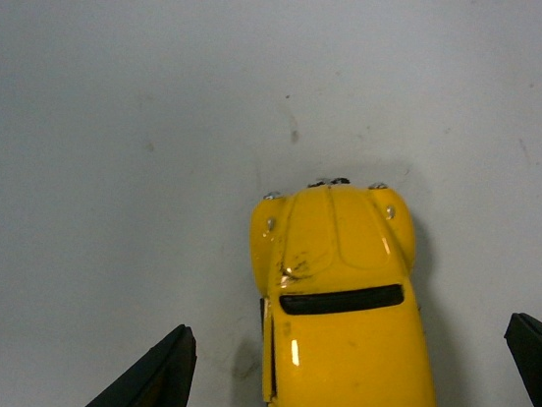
**Question:** From fingertips to the yellow toy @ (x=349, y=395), what's the distance?
**Answer:** 2.0 centimeters

